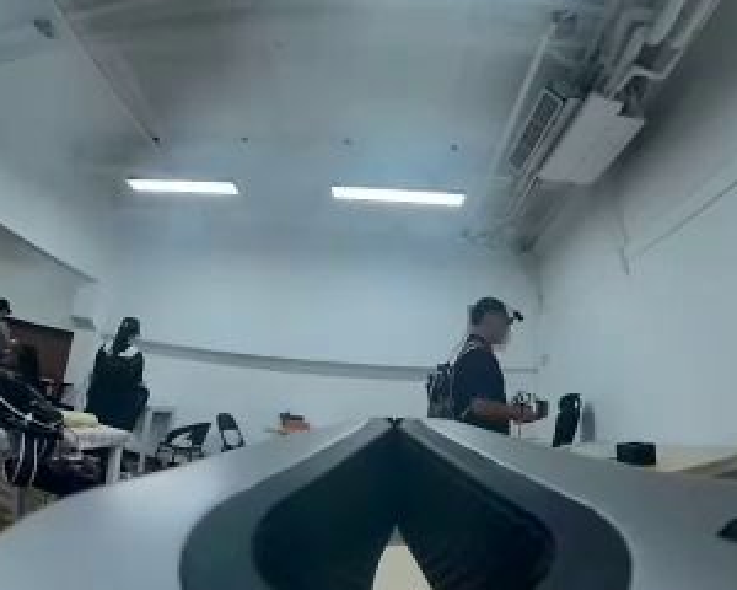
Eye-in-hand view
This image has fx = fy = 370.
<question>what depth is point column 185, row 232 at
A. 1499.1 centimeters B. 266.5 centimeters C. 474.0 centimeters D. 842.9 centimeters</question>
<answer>C.</answer>
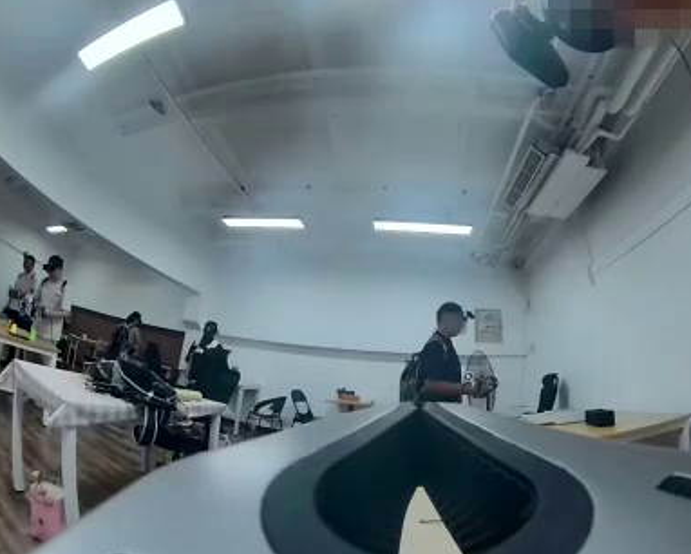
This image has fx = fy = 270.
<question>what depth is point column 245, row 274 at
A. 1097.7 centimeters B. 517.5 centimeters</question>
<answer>B.</answer>
